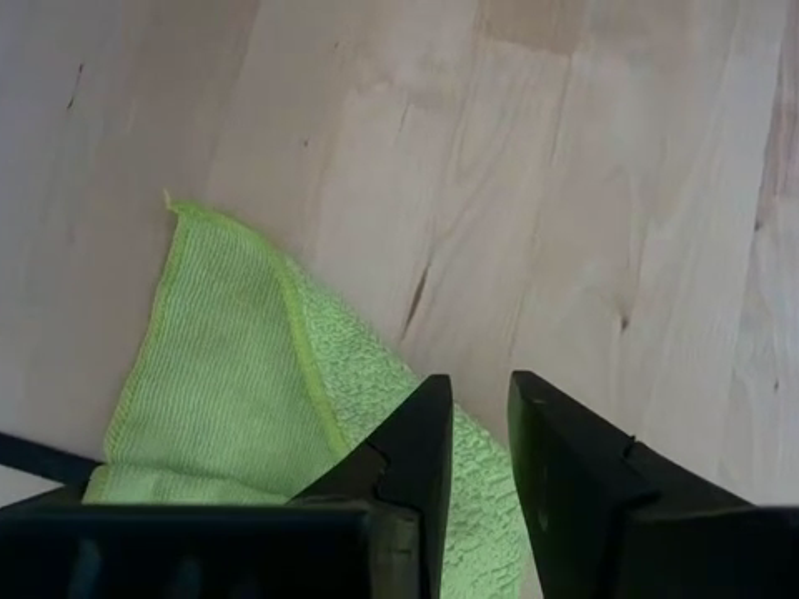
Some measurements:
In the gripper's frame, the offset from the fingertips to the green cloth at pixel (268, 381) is 2.7 inches to the left, 1.8 inches down and 3.6 inches forward.
